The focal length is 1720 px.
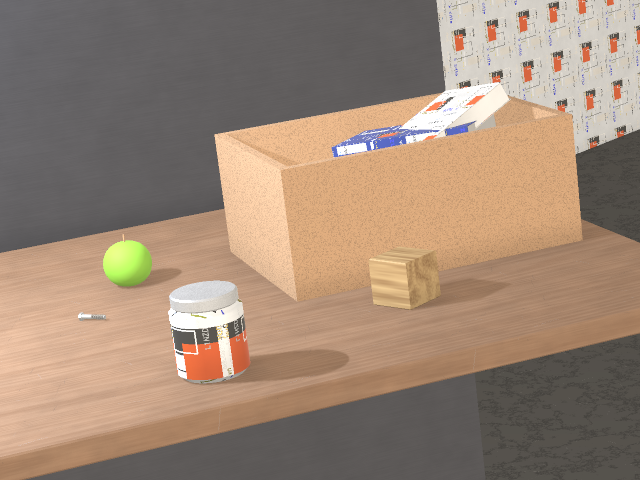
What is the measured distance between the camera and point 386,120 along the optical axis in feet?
8.056

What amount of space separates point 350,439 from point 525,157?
0.796 metres

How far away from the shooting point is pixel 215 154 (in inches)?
105.15

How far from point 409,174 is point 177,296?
413mm

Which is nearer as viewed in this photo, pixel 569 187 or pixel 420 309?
pixel 420 309

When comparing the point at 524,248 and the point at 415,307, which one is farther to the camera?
the point at 524,248

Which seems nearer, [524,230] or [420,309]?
[420,309]

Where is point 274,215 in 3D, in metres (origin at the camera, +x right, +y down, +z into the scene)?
(-0.058, -0.031, 2.178)

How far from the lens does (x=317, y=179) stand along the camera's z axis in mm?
2131

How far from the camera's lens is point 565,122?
2.228 m

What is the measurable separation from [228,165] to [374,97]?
0.462 metres

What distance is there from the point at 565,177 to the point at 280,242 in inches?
15.18

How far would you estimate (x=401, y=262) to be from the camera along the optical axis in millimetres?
2056

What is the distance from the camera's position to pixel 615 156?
21.655ft

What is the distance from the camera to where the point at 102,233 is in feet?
8.628

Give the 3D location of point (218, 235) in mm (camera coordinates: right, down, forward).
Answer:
(-149, -7, 2531)

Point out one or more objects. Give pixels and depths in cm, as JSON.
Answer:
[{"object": "block", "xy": [404, 278], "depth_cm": 205.7}]

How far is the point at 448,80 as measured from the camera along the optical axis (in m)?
6.121
